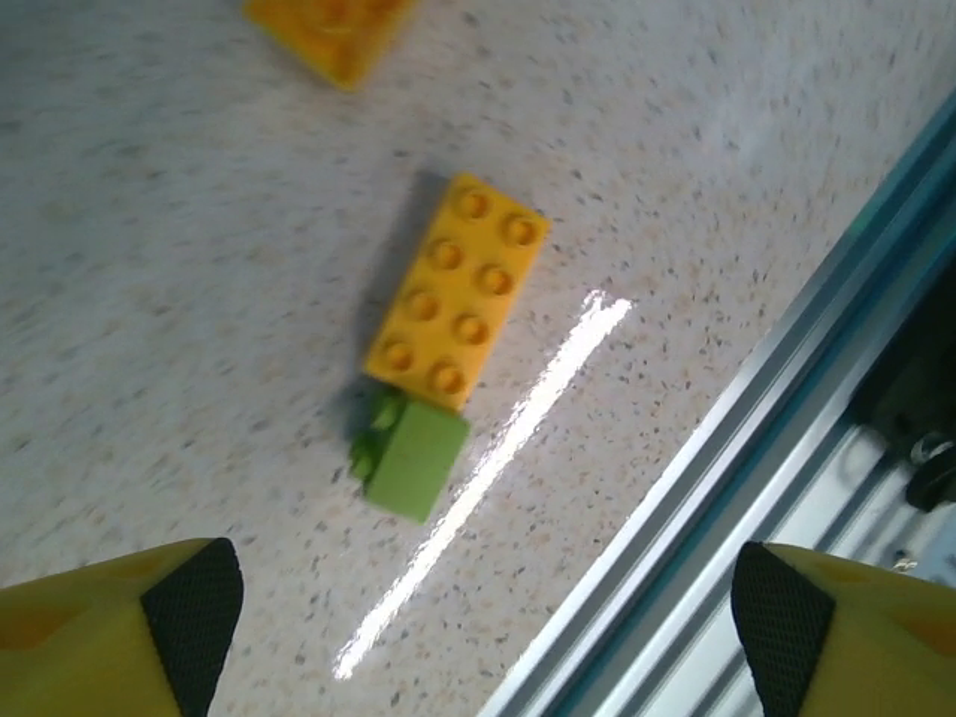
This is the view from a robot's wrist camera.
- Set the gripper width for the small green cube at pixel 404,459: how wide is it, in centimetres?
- roughly 2.6 centimetres
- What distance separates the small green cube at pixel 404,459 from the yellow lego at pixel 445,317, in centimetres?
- Roughly 4.2 centimetres.
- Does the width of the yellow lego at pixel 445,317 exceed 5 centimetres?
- No.
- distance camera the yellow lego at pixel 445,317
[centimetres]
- Looks like 16.8 centimetres.
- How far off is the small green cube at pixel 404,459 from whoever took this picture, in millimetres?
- Around 160 millimetres.
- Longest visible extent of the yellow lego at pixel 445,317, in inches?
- My estimate is 2.5 inches.
